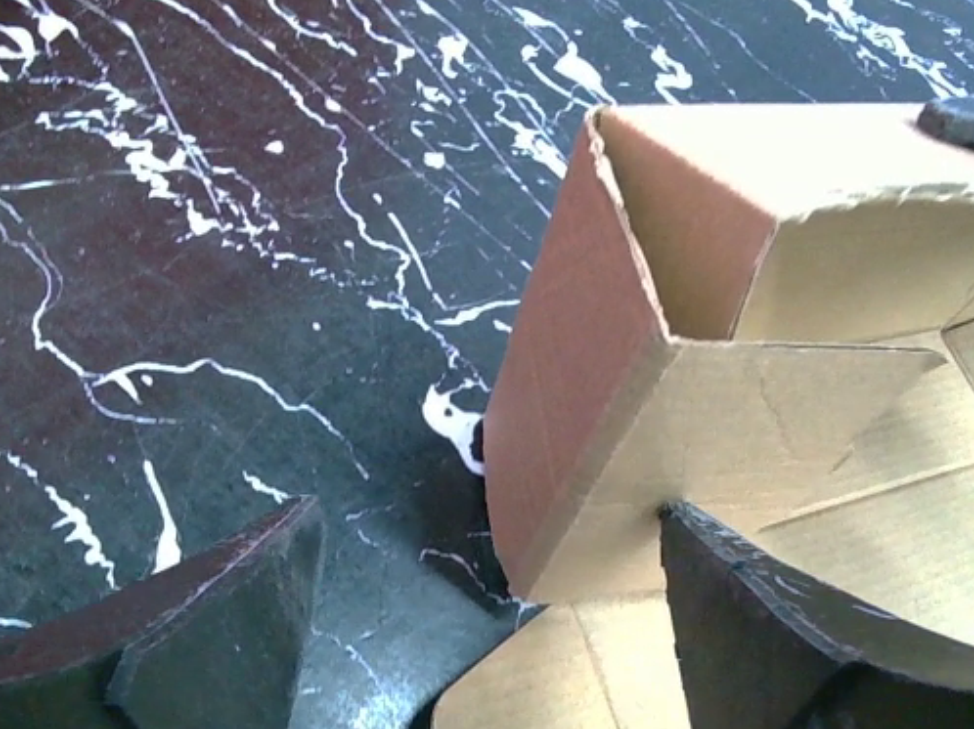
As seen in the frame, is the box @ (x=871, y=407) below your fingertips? No
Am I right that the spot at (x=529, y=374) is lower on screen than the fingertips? No
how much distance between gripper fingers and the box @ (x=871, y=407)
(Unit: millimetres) About 75 millimeters
